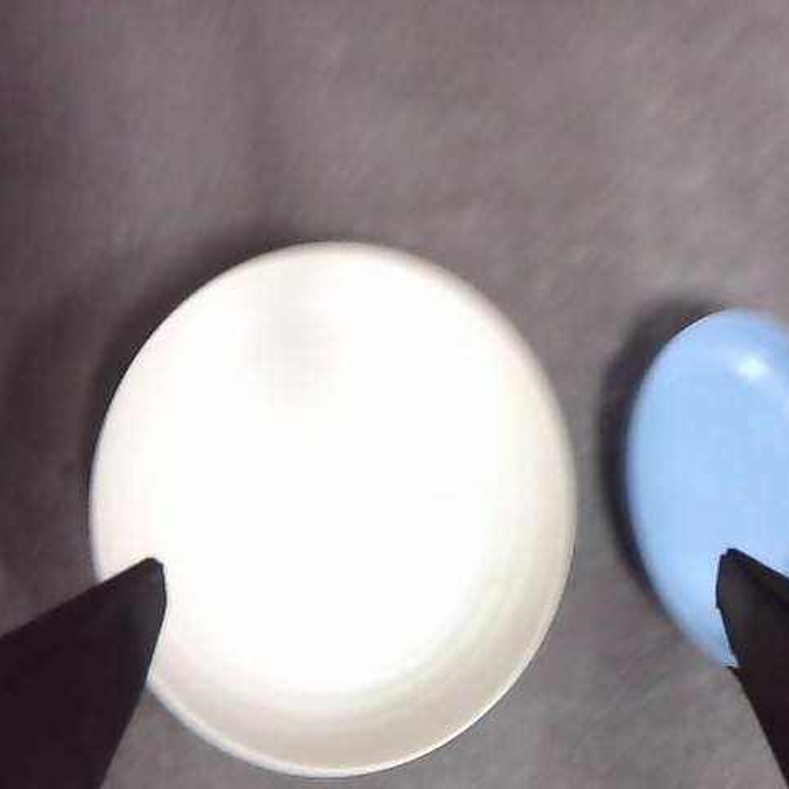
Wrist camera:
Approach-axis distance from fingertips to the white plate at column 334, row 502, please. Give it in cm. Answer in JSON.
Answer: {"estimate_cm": 17.2}
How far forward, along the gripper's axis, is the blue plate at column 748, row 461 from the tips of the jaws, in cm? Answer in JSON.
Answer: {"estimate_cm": 30.1}
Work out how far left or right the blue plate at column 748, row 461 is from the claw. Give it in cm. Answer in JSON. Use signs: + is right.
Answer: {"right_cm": 18.1}
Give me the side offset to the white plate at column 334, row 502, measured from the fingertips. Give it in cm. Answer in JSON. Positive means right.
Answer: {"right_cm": -4.7}
